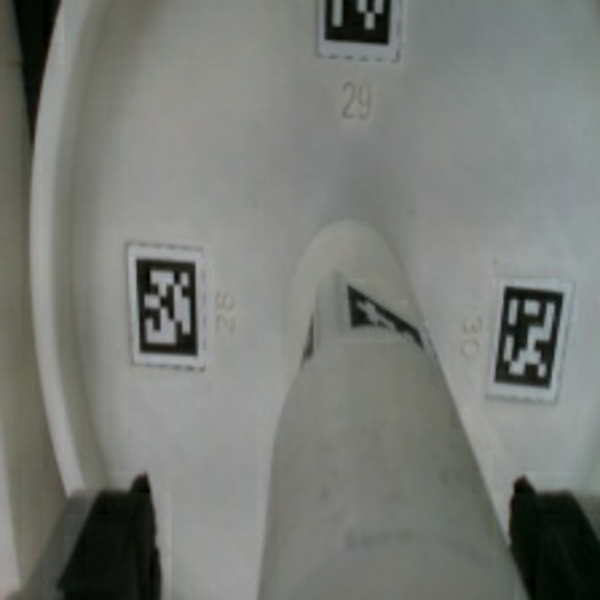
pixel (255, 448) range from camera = 155 mm
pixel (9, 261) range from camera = 130 mm
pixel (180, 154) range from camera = 137 mm
